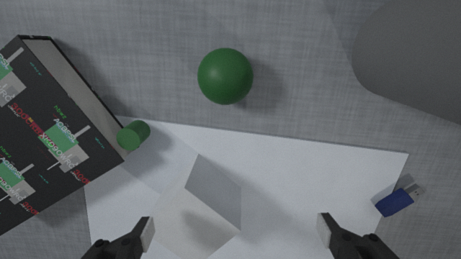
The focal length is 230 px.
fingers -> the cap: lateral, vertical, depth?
left: 8.4 centimetres, then up: 4.1 centimetres, then forward: 5.5 centimetres
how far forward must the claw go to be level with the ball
3.4 centimetres
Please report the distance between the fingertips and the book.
16.7 centimetres
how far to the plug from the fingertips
16.7 centimetres
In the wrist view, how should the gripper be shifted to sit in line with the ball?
left: 0.7 centimetres, then up: 9.1 centimetres
